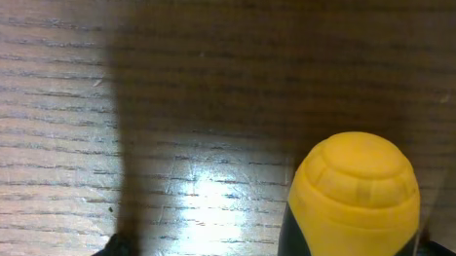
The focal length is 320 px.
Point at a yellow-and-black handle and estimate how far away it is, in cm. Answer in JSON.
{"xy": [350, 223], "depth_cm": 5.7}
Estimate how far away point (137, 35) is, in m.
0.07
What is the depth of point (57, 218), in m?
0.09
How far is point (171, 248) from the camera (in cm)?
9.5
